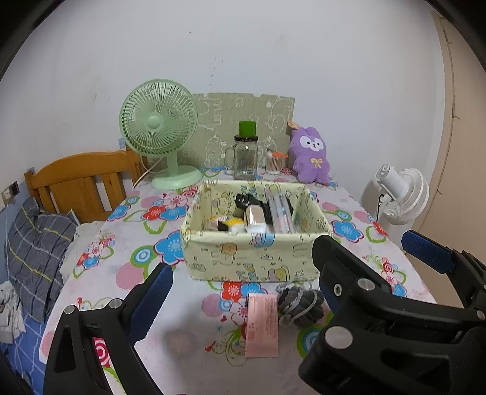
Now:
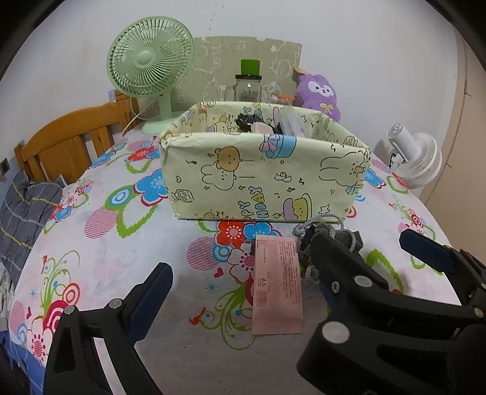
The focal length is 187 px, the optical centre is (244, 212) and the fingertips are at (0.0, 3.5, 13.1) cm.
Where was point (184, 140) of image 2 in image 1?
[199, 238]
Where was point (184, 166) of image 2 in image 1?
[199, 251]
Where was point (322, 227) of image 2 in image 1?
[293, 290]
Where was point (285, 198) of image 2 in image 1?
[269, 269]
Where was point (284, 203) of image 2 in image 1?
[268, 271]
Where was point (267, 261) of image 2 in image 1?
[255, 312]
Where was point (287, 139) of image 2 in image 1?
[268, 236]
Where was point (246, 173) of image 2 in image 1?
[241, 256]
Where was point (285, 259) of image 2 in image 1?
[268, 310]
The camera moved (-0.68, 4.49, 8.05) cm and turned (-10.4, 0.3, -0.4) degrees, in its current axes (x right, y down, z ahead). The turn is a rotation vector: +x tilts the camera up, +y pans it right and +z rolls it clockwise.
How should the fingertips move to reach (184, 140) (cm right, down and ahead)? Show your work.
In image 1: (199, 238)
Lens distortion: too large to triangulate
Estimated depth ≈ 13.0 cm
Right of the camera ≈ -4.6 cm
Down from the camera ≈ -5.5 cm
Offset = (right, down, depth) - fingertips = (-4.6, -5.5, 13.0) - (0.0, 3.5, 13.1) = (-4.6, -9.0, -0.1) cm
If I closed now, would that point be between the fingertips? no
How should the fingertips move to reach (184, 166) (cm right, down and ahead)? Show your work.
In image 1: (199, 251)
Lens distortion: too large to triangulate
Estimated depth ≈ 14.6 cm
Right of the camera ≈ -5.0 cm
Down from the camera ≈ -3.8 cm
Offset = (right, down, depth) - fingertips = (-5.0, -3.8, 14.6) - (0.0, 3.5, 13.1) = (-5.0, -7.3, 1.5) cm
If I closed now, would that point be between the fingertips? no
